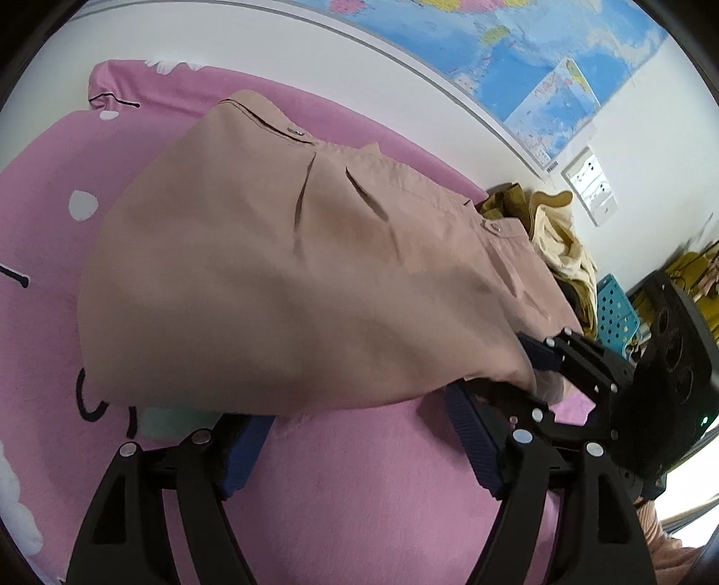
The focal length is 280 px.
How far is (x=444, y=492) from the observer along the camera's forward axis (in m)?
0.13

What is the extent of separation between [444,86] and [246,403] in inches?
15.53

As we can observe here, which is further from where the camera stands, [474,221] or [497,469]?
[474,221]

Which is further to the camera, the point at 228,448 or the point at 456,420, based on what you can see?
the point at 456,420

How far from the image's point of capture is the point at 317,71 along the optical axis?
9.38 inches

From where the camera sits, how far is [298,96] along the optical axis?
0.833ft

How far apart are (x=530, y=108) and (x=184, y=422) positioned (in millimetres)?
507

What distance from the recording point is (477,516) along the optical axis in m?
0.13

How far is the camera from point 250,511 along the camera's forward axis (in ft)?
0.28

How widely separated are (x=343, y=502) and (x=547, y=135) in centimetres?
52.5

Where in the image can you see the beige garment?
(287, 288)

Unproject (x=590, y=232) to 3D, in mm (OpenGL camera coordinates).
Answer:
(567, 192, -497)

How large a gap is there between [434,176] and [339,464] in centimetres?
39.1

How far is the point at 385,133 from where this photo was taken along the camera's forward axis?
0.32 metres

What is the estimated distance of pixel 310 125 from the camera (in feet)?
0.94

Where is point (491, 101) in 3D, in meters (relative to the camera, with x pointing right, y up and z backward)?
(0.182, 0.291, -0.275)

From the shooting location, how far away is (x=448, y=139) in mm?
332

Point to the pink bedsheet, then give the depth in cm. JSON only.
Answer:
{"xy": [359, 486], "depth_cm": 11.3}

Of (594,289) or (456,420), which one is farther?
(594,289)
